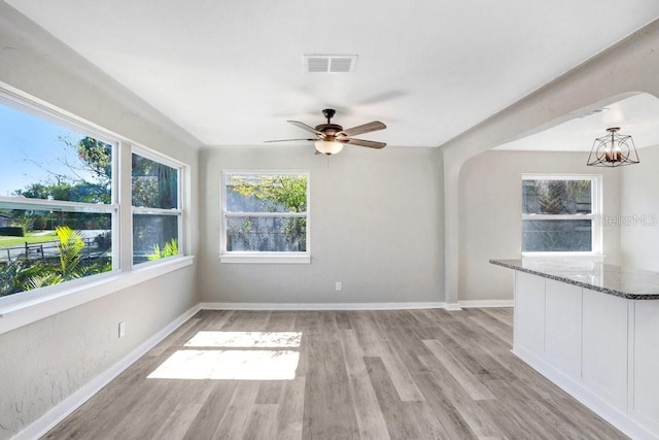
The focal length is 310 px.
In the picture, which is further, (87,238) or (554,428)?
(87,238)

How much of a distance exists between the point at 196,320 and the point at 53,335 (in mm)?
2093

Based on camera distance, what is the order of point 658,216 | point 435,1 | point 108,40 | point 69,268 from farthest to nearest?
point 658,216
point 69,268
point 108,40
point 435,1

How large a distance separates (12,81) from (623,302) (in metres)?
3.91

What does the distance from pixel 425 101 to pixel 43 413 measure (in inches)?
143

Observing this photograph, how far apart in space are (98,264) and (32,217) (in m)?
0.73

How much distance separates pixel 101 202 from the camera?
269 cm

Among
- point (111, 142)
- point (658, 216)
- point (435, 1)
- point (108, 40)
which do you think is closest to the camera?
point (435, 1)

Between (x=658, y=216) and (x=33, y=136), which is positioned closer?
(x=33, y=136)

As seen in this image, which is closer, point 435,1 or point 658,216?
point 435,1

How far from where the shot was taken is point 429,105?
2.96 metres

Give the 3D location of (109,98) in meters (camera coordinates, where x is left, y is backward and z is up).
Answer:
(1.81, -2.59, 1.00)

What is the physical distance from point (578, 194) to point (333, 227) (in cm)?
400

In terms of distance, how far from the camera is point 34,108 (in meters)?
2.04

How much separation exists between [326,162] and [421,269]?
2126 millimetres

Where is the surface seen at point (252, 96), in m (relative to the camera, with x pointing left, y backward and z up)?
(0.66, -2.72, 1.07)

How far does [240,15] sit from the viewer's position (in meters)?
1.65

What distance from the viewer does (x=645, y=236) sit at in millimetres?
4688

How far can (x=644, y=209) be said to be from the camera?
4688 millimetres

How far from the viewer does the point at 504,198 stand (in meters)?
4.83

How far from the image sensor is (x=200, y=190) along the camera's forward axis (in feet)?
15.1

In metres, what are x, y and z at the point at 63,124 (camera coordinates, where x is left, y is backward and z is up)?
(1.93, -2.29, 0.70)

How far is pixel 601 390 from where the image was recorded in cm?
218
